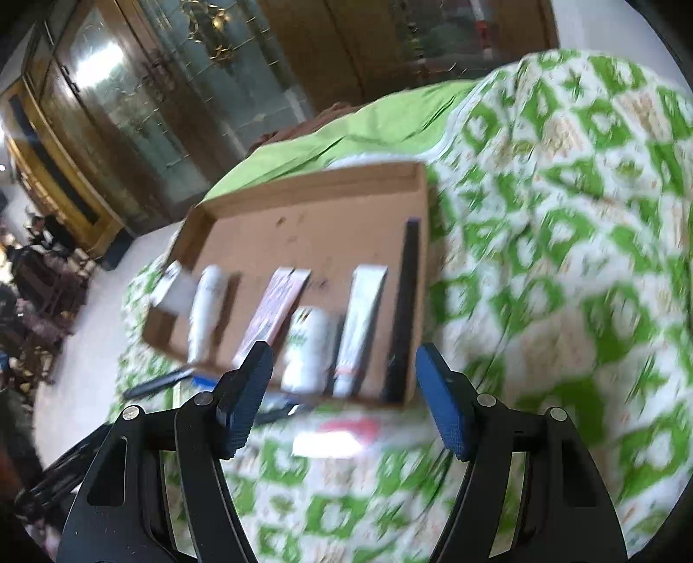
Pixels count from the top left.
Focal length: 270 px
Would a robot that believes the white charger is further right than the pink tube at (277, 312) in this view be mistaken?
Yes.
Suppose another picture is butted against this photo's left edge. Is the white bottle at (208, 312) nearer that shared border than the opposite edge?
Yes.
For the longest reach from an image edge to the white charger, should the arm enter from the right or left edge?
Right.
If this image were split down the middle into two tiles, which tile would hold the white bottle at (208, 312), right or left?
Left.
